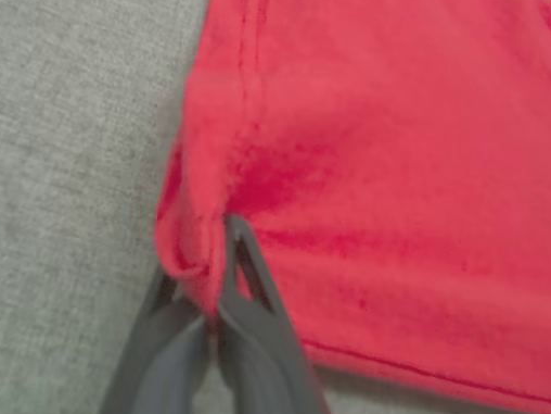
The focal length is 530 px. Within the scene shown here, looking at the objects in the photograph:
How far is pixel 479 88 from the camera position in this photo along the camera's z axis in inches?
7.82

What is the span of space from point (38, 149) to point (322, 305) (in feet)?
0.245

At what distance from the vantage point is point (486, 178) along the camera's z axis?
6.75 inches

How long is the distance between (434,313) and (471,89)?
3.86 inches

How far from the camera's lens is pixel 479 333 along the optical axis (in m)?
0.134

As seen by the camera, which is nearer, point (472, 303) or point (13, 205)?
point (13, 205)

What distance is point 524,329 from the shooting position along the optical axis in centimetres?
13.8

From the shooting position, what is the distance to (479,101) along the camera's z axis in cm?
19.4

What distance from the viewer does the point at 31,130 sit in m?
0.120

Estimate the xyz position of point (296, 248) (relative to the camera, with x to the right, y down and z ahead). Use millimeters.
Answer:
(5, 10, 129)

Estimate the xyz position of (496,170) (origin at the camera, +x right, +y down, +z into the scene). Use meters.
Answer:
(0.070, -0.012, 0.176)

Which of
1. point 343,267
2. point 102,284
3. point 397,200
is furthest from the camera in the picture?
point 397,200

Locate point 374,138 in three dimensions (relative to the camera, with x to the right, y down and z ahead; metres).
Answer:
(0.029, -0.020, 0.161)

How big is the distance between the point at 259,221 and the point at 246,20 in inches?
3.12

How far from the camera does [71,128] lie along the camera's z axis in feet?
0.407

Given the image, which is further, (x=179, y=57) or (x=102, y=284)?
(x=179, y=57)

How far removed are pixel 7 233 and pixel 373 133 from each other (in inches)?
4.13

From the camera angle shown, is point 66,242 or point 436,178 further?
point 436,178

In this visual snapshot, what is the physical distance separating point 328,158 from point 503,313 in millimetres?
59

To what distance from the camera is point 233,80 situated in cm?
14.6

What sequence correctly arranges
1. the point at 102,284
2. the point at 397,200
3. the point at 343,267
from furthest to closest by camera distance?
the point at 397,200
the point at 343,267
the point at 102,284

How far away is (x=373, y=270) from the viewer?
133 mm

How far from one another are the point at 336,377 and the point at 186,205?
0.051 meters
